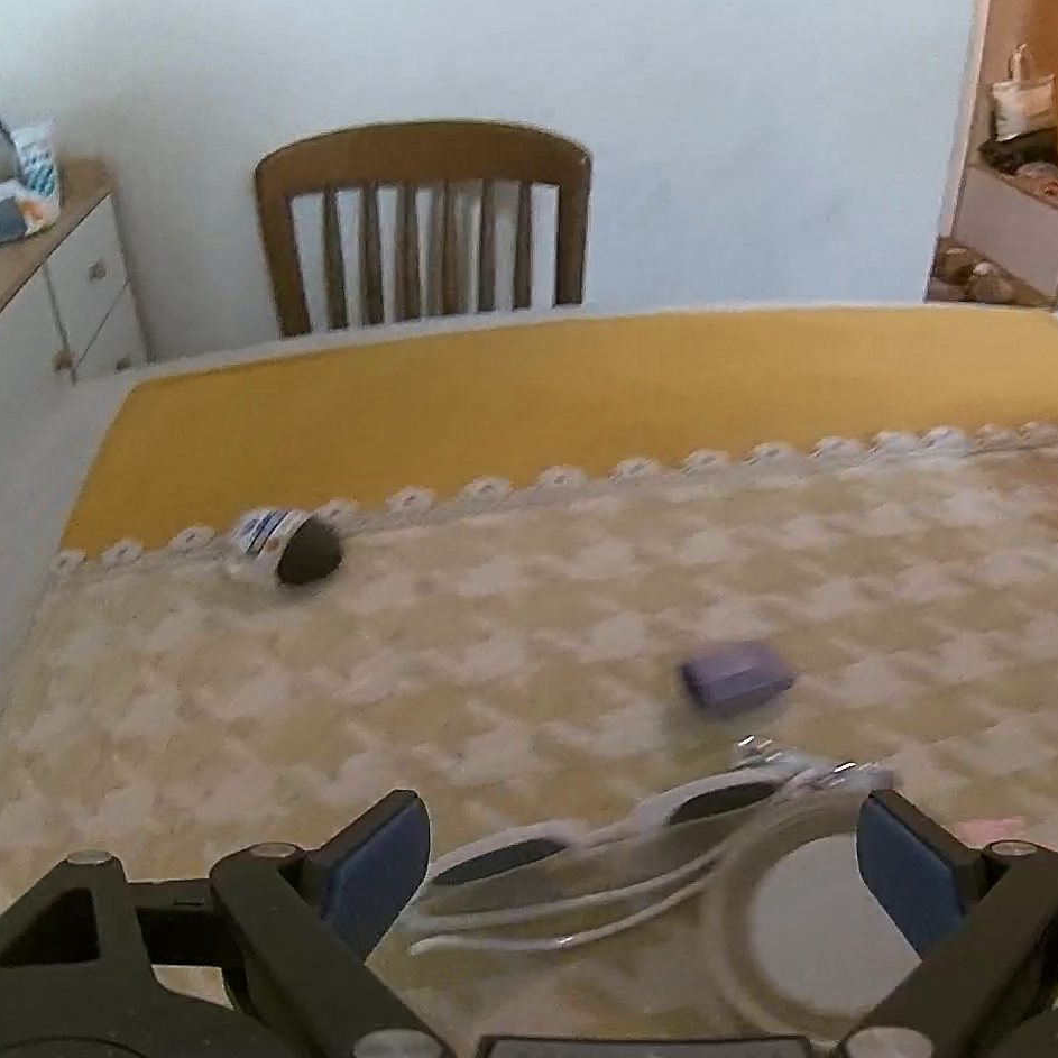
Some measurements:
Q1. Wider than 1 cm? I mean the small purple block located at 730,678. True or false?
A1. true

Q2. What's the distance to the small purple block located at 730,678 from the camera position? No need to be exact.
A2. 28 cm

